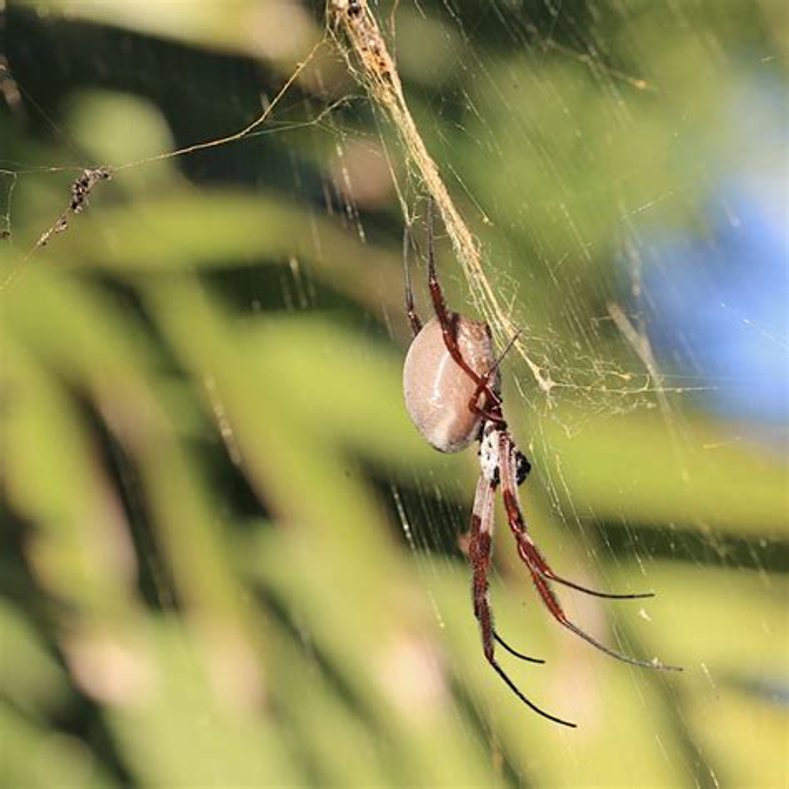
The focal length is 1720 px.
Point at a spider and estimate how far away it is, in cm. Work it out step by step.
Pixel: (463, 421)
Opposite edges: (408, 232), (573, 726)
Size in the image = sqrt((573 - 408)^2 + (726 - 232)^2) = 521 px
Real size: about 7.4 cm
Distance from the camera = focal length * real size / size in the image = 1720 * 7.4 / 521 = 24.4 cm
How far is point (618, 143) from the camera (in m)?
0.263
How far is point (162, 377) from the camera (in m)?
0.333
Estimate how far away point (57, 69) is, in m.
0.345
